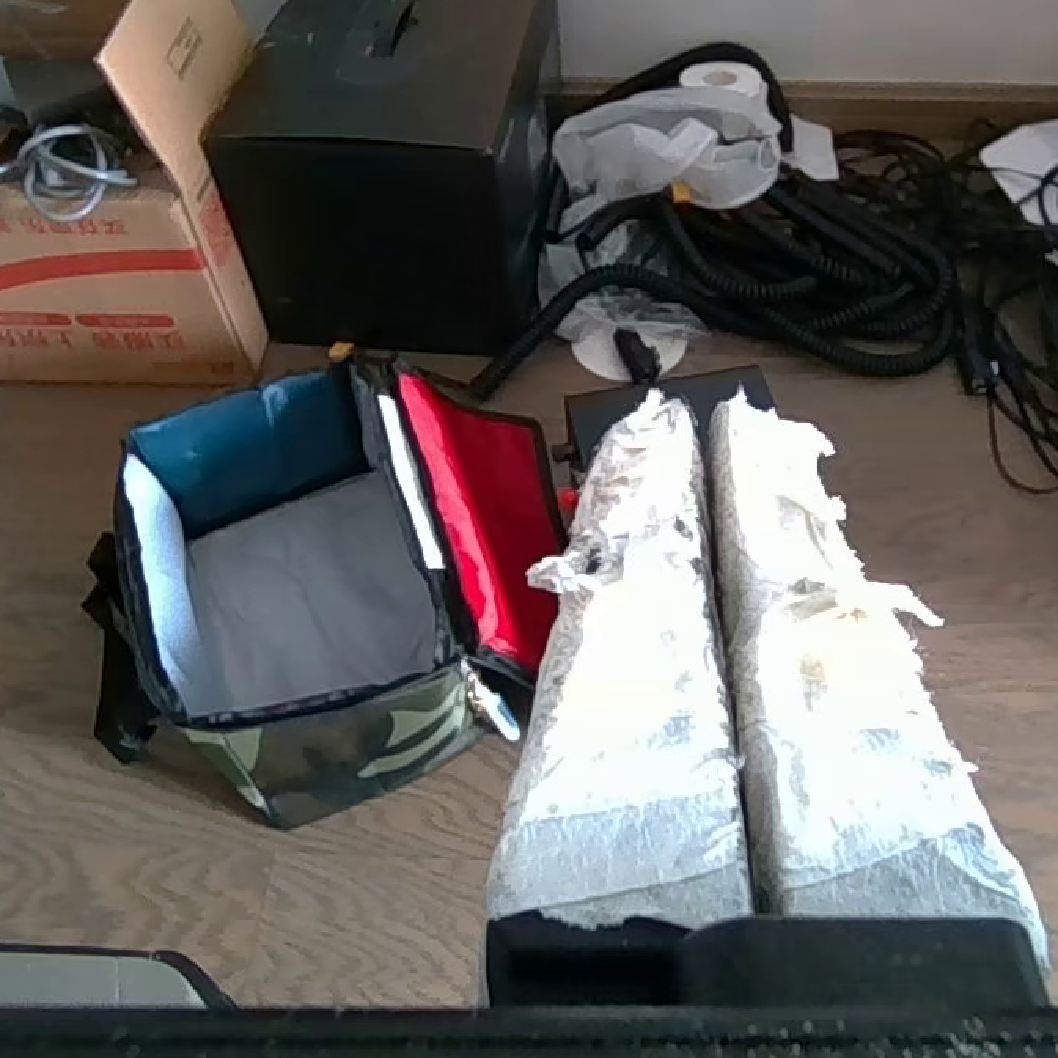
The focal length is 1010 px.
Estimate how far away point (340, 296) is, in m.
0.96
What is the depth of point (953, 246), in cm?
107.5
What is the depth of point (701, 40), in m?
1.15
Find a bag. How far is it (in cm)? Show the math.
Location: (326, 620)
Edges: (262, 812), (385, 362)
Size in pixels = √((385 - 262)² + (812 - 362)²) = 467 px
Physical size ≈ 35.1 cm
Distance = focal length · physical size / size in pixels = 1010 · 35.1 / 467 = 75.9 cm
